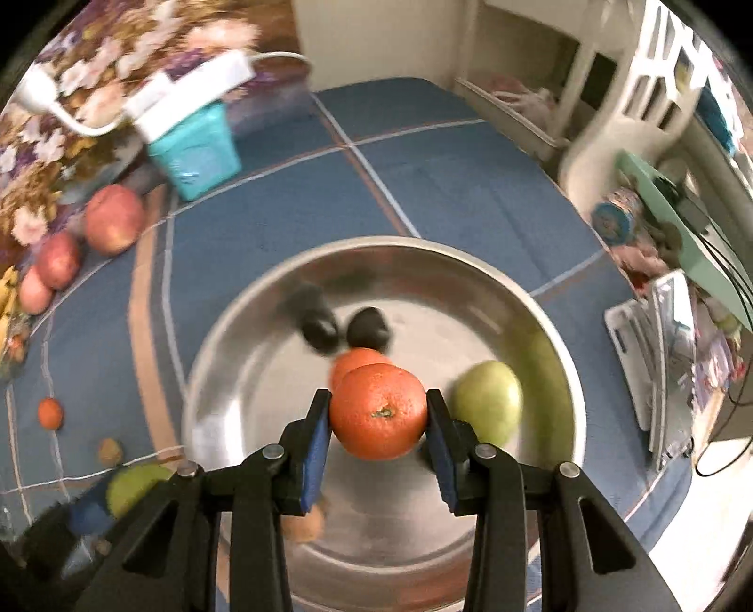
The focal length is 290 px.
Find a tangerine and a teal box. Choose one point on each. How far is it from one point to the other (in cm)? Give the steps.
Tangerine: at (377, 406), depth ~ 10.4 cm
Teal box: at (197, 154), depth ~ 20.2 cm
Gap in the image plane ~ 25.6 cm
Depth gap = 20.2 - 10.4 = 9.8 cm
Distance = sqrt(gap in the image plane**2 + depth gap**2) = sqrt(25.6**2 + 9.8**2) = 27.4 cm
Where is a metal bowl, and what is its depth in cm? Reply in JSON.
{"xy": [390, 549], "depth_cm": 14.0}
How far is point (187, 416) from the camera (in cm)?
13.9
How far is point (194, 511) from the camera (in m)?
0.050
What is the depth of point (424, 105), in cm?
30.1
